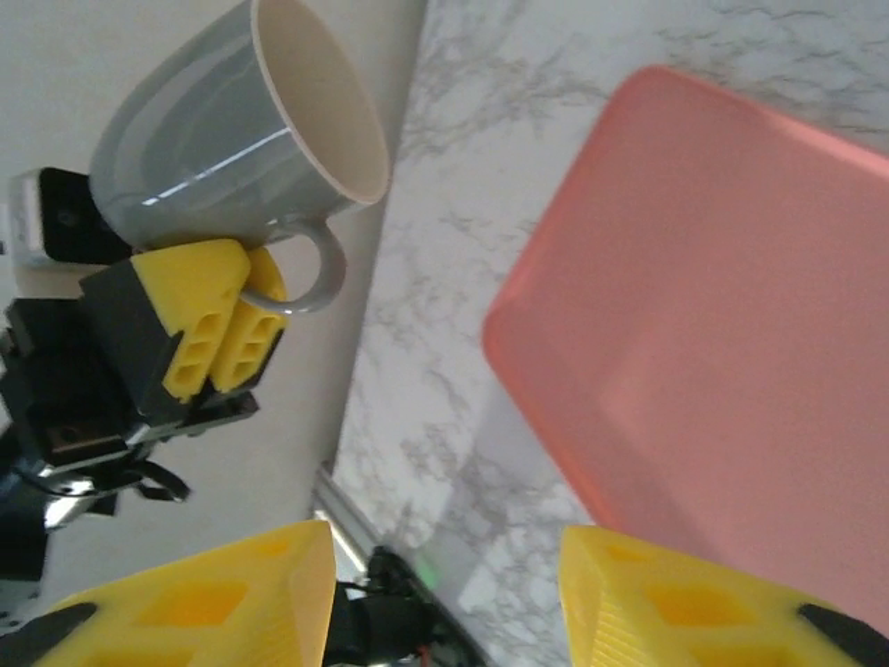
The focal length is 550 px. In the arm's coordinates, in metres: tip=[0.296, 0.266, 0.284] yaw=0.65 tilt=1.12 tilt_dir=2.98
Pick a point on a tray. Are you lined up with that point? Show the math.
Tray: at (723, 320)
Where the gripper would land if lowered straight down: right of the picture
Error right in the picture ≈ -0.084 m
Error up in the picture ≈ 0.111 m
Picture right, in the arm's axes = (cos(yaw), sin(yaw)) = (cos(0.65), sin(0.65)) = (0.796, 0.605)
Picture up, in the arm's axes = (-sin(yaw), cos(yaw)) = (-0.605, 0.796)
Move = error right · picture right + error up · picture up = -0.084 · (0.796, 0.605) + 0.111 · (-0.605, 0.796) = (-0.134, 0.038) m
Goal = tip + move = (0.296, 0.266) + (-0.134, 0.038) = (0.162, 0.304) m
Distance to move = √((-0.134)² + 0.038²) = 0.139 m
Lined up (within 0.02 m)? 0.139 ≥ 0.02, so no
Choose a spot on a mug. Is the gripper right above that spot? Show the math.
Mug: at (229, 118)
Where the gripper would land if lowered straight down: right of the picture
Error right in the picture ≈ -0.083 m
Error up in the picture ≈ 0.127 m
Picture right, in the arm's axes = (cos(yaw), sin(yaw)) = (cos(0.65), sin(0.65)) = (0.796, 0.605)
Picture up, in the arm's axes = (-sin(yaw), cos(yaw)) = (-0.605, 0.796)
Move = error right · picture right + error up · picture up = -0.083 · (0.796, 0.605) + 0.127 · (-0.605, 0.796) = (-0.143, 0.051) m
Goal = tip + move = (0.296, 0.266) + (-0.143, 0.051) = (0.153, 0.317) m
Distance to move = √((-0.143)² + 0.051²) = 0.152 m
Lined up (within 0.02 m)? 0.152 ≥ 0.02, so no
